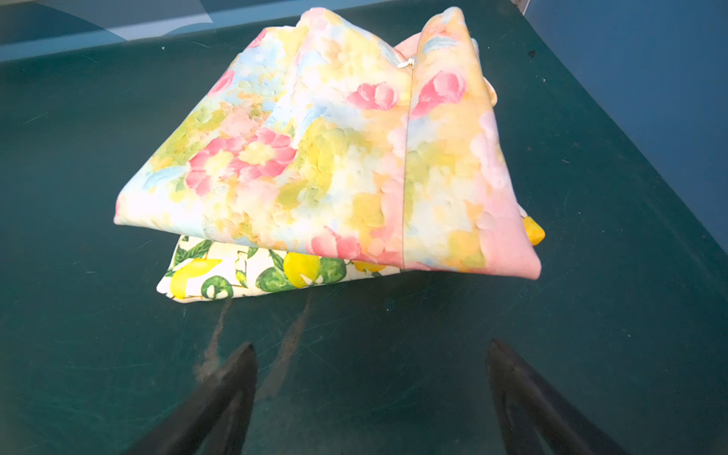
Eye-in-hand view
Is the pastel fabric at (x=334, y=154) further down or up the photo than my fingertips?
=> up
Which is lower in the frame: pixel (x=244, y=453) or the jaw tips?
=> pixel (x=244, y=453)
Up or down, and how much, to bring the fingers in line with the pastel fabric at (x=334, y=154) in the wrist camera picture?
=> up 2.1 inches
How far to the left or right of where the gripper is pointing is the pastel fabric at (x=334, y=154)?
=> left 0.6 inches
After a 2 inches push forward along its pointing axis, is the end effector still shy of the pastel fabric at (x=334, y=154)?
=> yes
